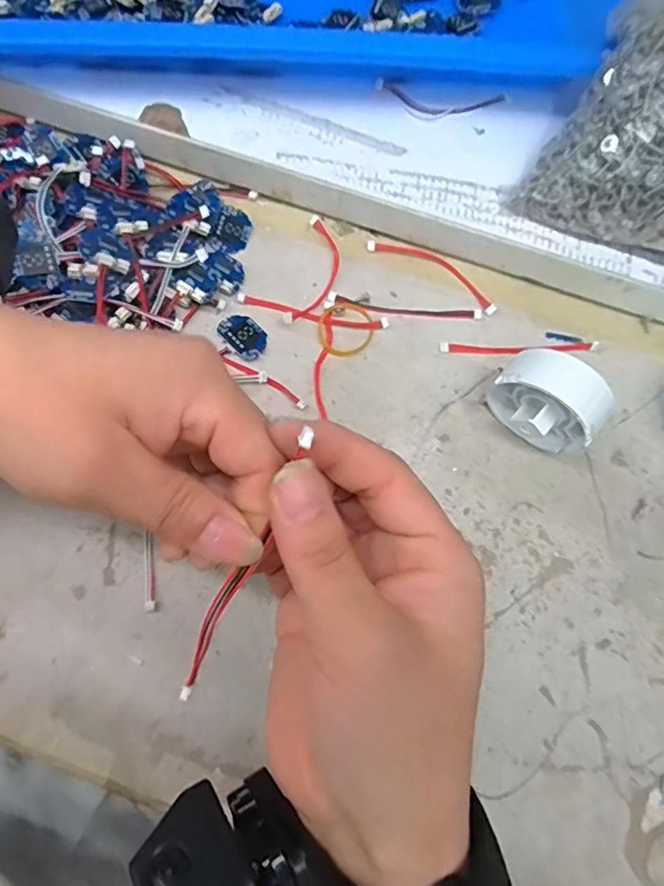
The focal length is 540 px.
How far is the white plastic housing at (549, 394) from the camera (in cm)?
28.1
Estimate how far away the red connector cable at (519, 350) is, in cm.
31.4
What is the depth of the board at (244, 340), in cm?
31.0
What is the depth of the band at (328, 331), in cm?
31.5
